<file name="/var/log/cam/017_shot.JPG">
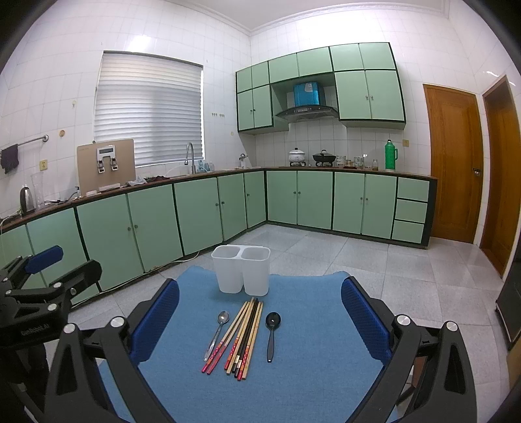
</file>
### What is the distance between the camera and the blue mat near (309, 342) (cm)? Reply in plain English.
The range from the camera to the blue mat near (309, 342) is 35.6 cm.

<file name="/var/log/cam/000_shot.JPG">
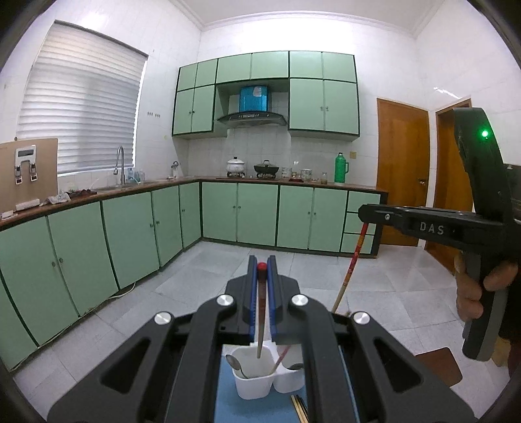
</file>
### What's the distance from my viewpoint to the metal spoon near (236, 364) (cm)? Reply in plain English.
The metal spoon near (236, 364) sits 26.2 cm from the camera.

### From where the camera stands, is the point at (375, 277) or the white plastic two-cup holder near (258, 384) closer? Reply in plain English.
In this photo, of the point at (375, 277) and the white plastic two-cup holder near (258, 384), the one closer to the camera is the white plastic two-cup holder near (258, 384).

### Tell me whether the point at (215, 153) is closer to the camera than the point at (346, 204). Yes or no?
no

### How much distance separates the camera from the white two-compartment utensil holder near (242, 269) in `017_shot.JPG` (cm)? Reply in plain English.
By my estimate, the white two-compartment utensil holder near (242, 269) in `017_shot.JPG` is 50.4 cm from the camera.

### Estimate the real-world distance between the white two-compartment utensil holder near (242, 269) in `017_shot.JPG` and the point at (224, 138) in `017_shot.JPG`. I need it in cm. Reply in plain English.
A straight line from the white two-compartment utensil holder near (242, 269) in `017_shot.JPG` to the point at (224, 138) in `017_shot.JPG` would be 254.3 cm long.

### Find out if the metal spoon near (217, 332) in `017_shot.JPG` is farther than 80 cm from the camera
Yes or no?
no

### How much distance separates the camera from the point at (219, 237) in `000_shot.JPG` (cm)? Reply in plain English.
Measured from the camera, the point at (219, 237) in `000_shot.JPG` is 240.2 cm away.

